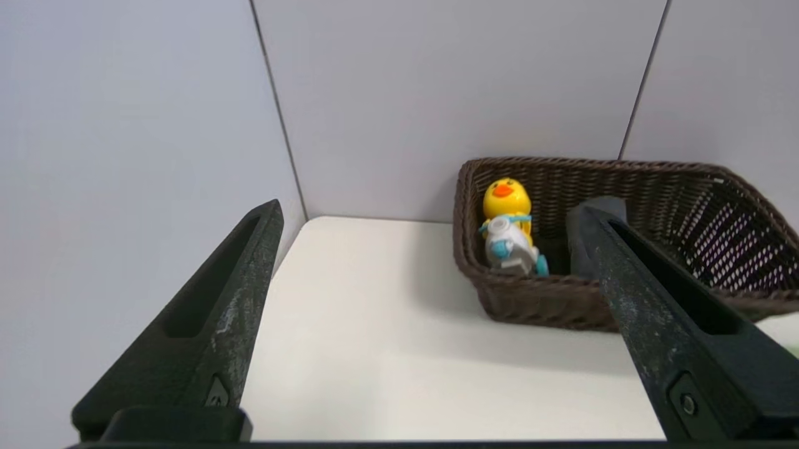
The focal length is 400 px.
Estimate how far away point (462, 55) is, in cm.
41.9
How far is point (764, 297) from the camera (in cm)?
30.4
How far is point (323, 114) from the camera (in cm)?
48.9
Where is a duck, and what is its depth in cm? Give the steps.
Position in the image: (506, 200)
Endpoints: (484, 212), (530, 212)
Span in pixels = 530 - 484 = 46 px
Actual span ≈ 4.8 cm
Distance from the camera = focal length × actual span / span in pixels = 400 × 4.8 / 46 = 41.7 cm
